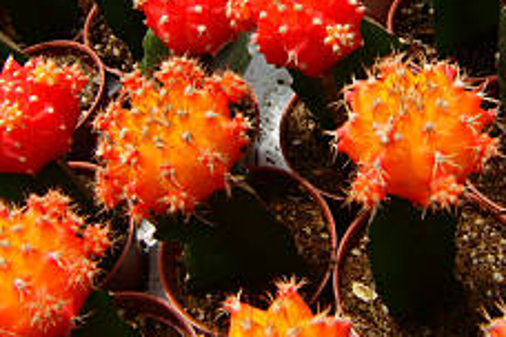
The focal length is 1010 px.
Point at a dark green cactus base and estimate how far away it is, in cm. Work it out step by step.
Pixel: (413, 258)
Opposite edges: (402, 198), (424, 320)
Size in the image = √((424 - 402)² + (320 - 198)²) = 124 px
Physical size ≈ 3.7 cm
Depth = focal length · physical size / size in the image = 1010 · 3.7 / 124 = 30.1 cm
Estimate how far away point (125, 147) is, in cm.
27.8
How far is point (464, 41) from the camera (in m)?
0.386
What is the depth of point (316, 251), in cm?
35.8
